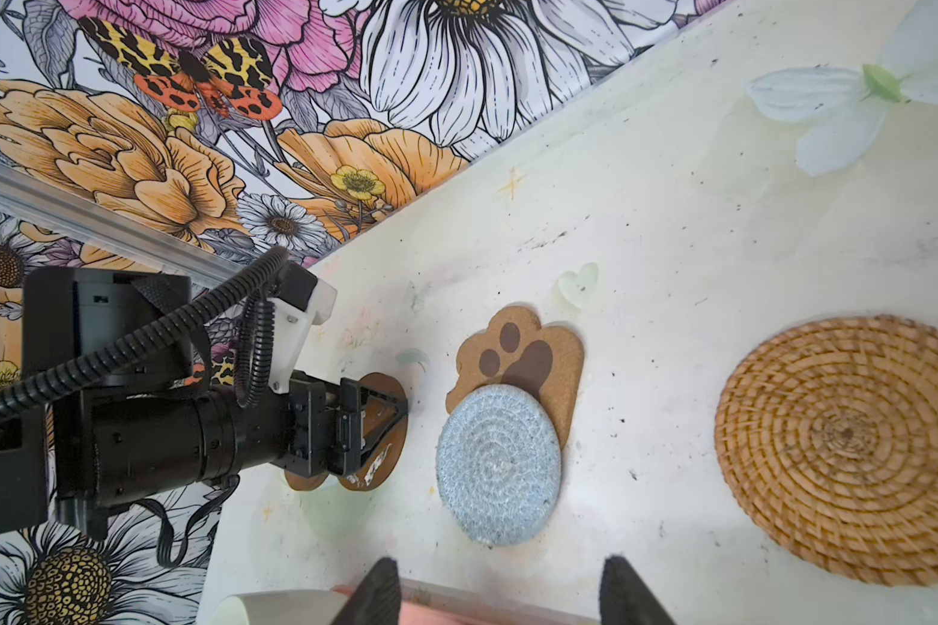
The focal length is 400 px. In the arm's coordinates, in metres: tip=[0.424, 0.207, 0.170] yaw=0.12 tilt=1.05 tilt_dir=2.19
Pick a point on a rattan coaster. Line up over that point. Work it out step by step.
Rattan coaster: pixel (878, 448)
Where the gripper would land: (691, 550)
Gap right in the image ≈ 0.084 m
Gap up in the image ≈ 0.040 m
Image right, in the arm's axes = (cos(yaw), sin(yaw)) = (cos(0.12), sin(0.12)) = (0.993, 0.120)
Image up, in the arm's axes = (-sin(yaw), cos(yaw)) = (-0.120, 0.993)
Move = gap right × image right + gap up × image up = 0.084 × (0.993, 0.120) + 0.040 × (-0.120, 0.993) = (0.079, 0.050) m
New position = tip + move = (0.424, 0.207) + (0.079, 0.050) = (0.503, 0.257) m
Distance to move = √(0.079² + 0.050²) = 0.093 m
Lined up before moving (within 0.02 m)? 0.093 ≥ 0.02, so no
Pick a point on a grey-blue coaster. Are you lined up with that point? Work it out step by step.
Grey-blue coaster: pixel (499, 466)
Where the gripper would land: (691, 550)
Gap right in the image ≈ -0.115 m
Gap up in the image ≈ 0.049 m
Image right, in the arm's axes = (cos(yaw), sin(yaw)) = (cos(0.12), sin(0.12)) = (0.993, 0.120)
Image up, in the arm's axes = (-sin(yaw), cos(yaw)) = (-0.120, 0.993)
Move = gap right × image right + gap up × image up = -0.115 × (0.993, 0.120) + 0.049 × (-0.120, 0.993) = (-0.120, 0.035) m
New position = tip + move = (0.424, 0.207) + (-0.120, 0.035) = (0.304, 0.242) m
Distance to move = √((-0.120)² + 0.035²) = 0.125 m
Lined up (within 0.02 m)? 0.125 ≥ 0.02, so no
